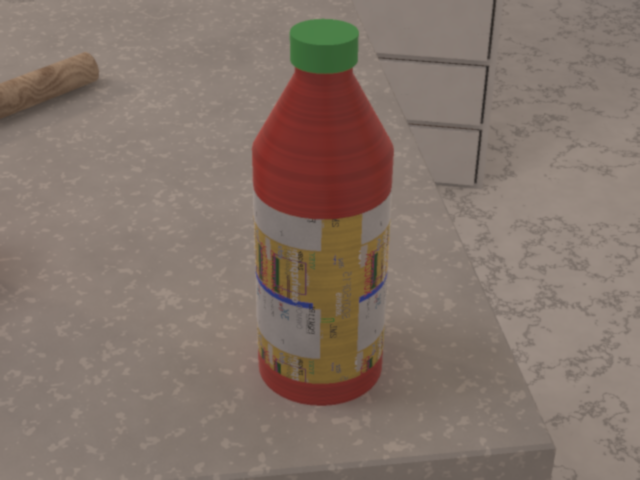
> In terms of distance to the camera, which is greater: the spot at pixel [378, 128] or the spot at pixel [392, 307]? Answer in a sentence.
The more distant is the spot at pixel [392, 307].
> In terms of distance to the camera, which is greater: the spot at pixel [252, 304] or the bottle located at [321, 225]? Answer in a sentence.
The more distant is the spot at pixel [252, 304].
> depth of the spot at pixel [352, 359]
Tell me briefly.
Looks like 51 cm.
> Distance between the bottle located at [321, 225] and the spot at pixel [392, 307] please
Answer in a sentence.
It comes to 14 cm.
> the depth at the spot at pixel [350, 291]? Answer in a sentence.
I'd estimate 49 cm.
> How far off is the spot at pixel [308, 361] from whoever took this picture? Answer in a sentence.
I'd estimate 51 cm.
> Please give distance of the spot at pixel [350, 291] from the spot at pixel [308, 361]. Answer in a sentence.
I get 5 cm.
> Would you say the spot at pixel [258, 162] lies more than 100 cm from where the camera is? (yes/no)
no
